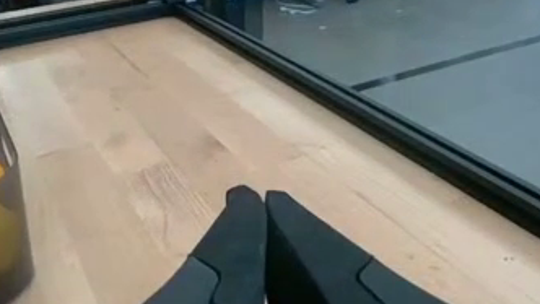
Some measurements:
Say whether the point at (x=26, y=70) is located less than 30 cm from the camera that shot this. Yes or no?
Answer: no
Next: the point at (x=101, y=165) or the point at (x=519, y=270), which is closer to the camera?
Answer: point at (x=519, y=270)
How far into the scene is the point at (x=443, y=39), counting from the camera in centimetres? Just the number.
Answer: 317.2
